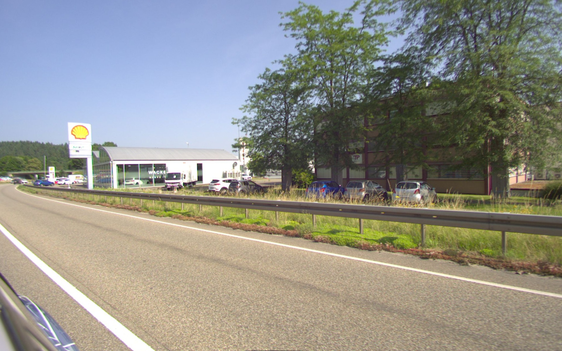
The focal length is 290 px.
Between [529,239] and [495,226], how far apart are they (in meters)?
1.20

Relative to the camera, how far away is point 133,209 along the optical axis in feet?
47.1

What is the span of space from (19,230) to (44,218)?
291 cm

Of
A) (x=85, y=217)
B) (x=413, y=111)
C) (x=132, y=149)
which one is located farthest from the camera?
(x=132, y=149)

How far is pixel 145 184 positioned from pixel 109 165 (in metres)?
6.12

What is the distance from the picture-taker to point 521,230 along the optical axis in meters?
4.61

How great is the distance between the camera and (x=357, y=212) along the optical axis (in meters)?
6.53

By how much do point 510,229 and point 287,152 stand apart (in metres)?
23.9

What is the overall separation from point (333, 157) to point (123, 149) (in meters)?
36.8

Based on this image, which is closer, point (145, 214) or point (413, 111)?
point (145, 214)

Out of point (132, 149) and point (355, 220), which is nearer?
point (355, 220)

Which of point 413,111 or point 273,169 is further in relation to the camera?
point 273,169

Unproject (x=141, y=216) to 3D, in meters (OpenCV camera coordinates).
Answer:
(-5.65, 1.70, 12.20)

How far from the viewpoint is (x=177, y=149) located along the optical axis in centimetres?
5363

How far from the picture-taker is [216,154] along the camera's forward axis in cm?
5402

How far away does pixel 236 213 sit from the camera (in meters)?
10.7

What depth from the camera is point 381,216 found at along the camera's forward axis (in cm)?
611

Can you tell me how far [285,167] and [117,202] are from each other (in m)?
14.8

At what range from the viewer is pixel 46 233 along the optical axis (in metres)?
8.31

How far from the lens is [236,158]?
5468 centimetres

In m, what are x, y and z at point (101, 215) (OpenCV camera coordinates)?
(-7.74, 1.75, 12.88)

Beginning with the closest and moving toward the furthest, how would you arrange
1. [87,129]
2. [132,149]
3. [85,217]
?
[85,217] < [87,129] < [132,149]

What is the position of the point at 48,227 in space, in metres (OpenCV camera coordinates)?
(-7.39, 1.68, 9.47)
